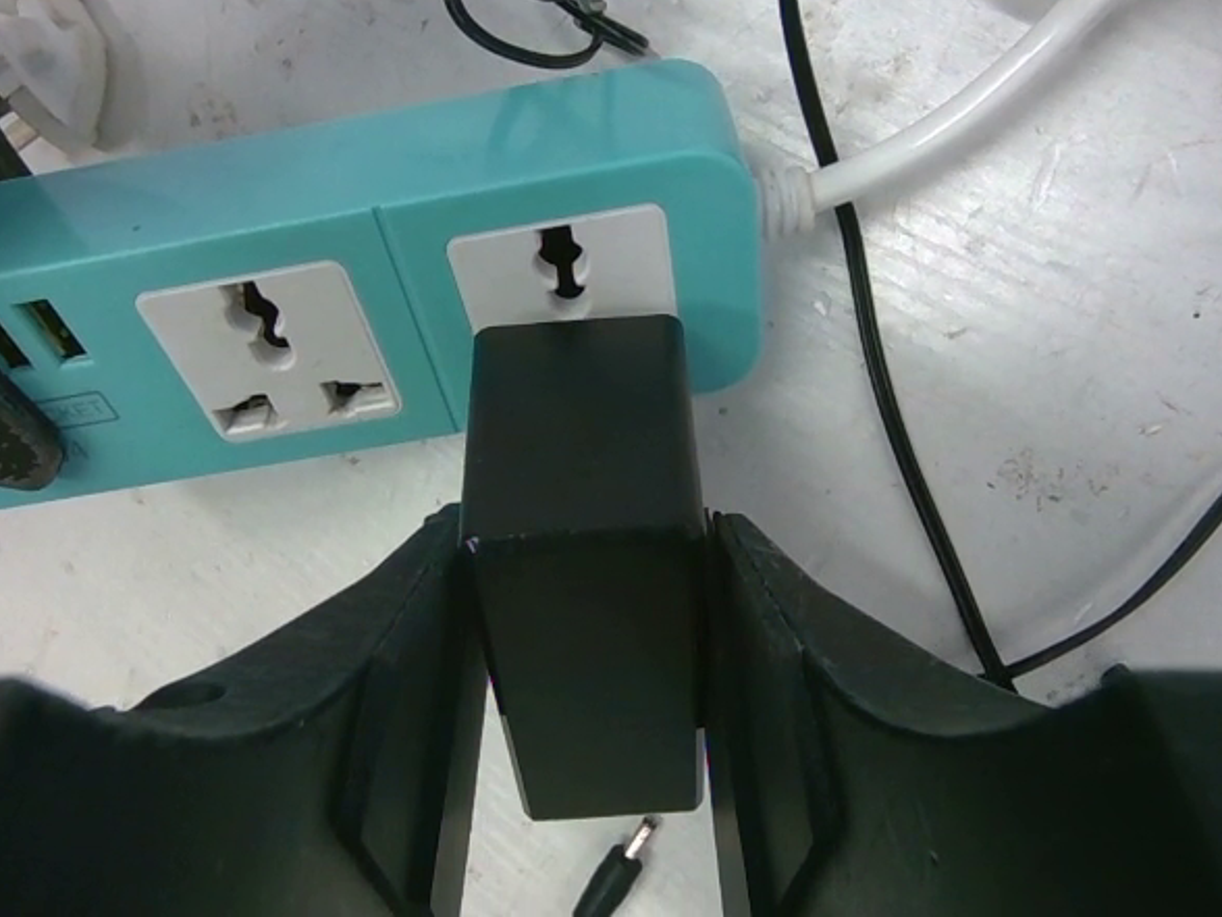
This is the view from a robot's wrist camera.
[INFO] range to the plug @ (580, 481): 11.6 cm.
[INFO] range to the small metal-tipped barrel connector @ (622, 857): 19.5 cm.
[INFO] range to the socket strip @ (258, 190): 13.9 cm.
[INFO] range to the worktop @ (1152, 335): 15.8 cm.
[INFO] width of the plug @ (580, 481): 2.9 cm.
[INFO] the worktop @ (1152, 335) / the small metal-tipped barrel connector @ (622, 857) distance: 14.9 cm.
